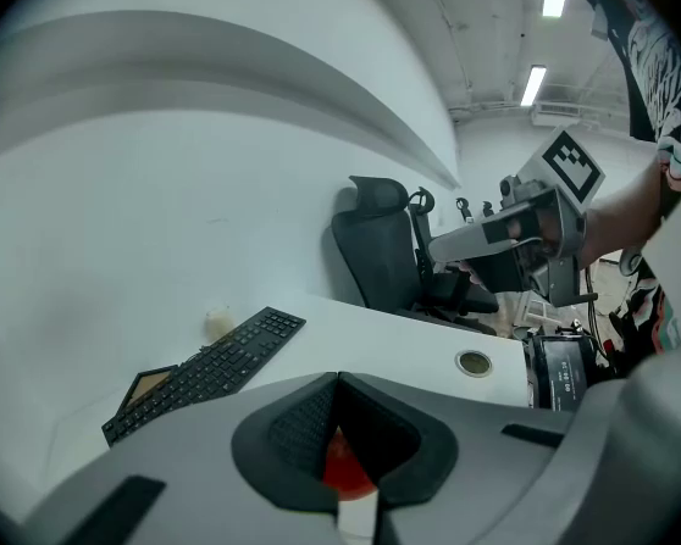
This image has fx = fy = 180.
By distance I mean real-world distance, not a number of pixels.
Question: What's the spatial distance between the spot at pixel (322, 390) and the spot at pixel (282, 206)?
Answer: approx. 54.3 cm

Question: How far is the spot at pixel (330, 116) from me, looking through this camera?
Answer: approx. 62.4 cm

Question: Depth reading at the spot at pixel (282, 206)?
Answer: approx. 53.1 cm

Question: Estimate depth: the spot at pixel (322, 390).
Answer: approx. 8.5 cm

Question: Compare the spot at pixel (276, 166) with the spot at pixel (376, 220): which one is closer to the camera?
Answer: the spot at pixel (276, 166)

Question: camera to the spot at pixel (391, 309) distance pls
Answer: approx. 82.1 cm

